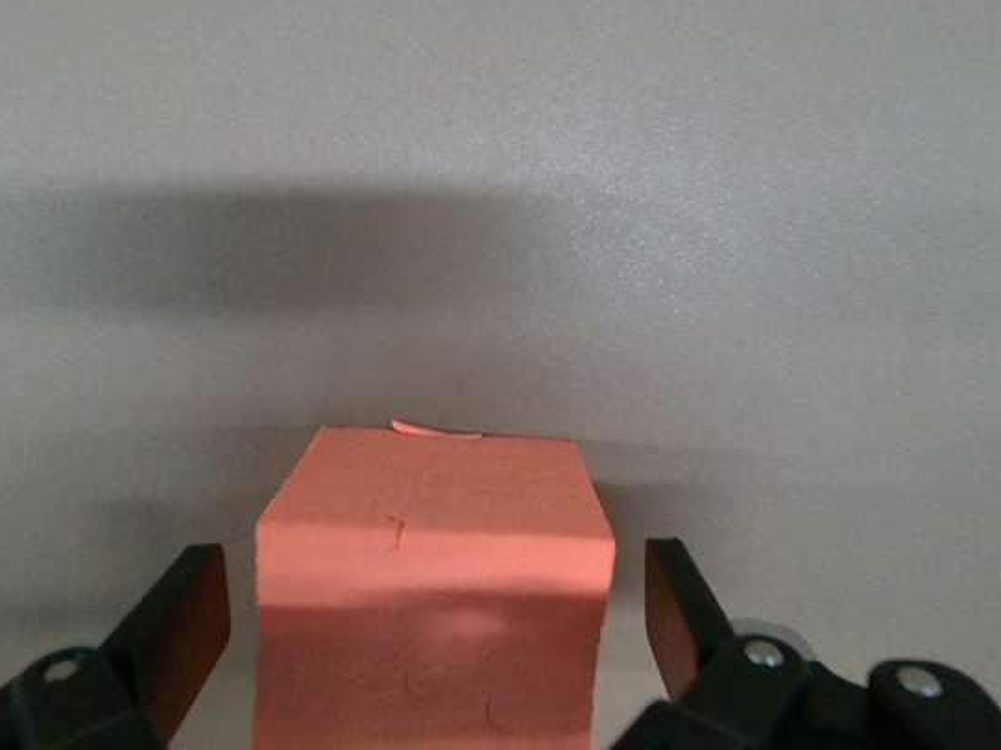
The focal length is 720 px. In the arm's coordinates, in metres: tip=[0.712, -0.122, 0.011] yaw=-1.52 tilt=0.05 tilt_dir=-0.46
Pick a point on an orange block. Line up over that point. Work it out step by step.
Orange block: at (431, 593)
Going straight down, the gripper lands at: (439, 569)
Gap right in the image ≈ 0.000 m
Gap up in the image ≈ 0.014 m, ignoring height (the point only appears below the landing spot because of the viewpoint)
Image right, in the arm's axes = (cos(yaw), sin(yaw)) = (cos(-1.52), sin(-1.52)) = (0.051, -0.999)
Image up, in the arm's axes = (-sin(yaw), cos(yaw)) = (0.999, 0.051)
Move = gap right × image right + gap up × image up = 0.000 × (0.051, -0.999) + 0.014 × (0.999, 0.051) = (0.014, 0.001) m
Goal = tip + move = (0.712, -0.122) + (0.014, 0.001) = (0.726, -0.121) m
Length of the move = √(0.014² + 0.001²) = 0.014 m
Lined up to begin with (within 0.02 m)? 0.014 < 0.02, so yes
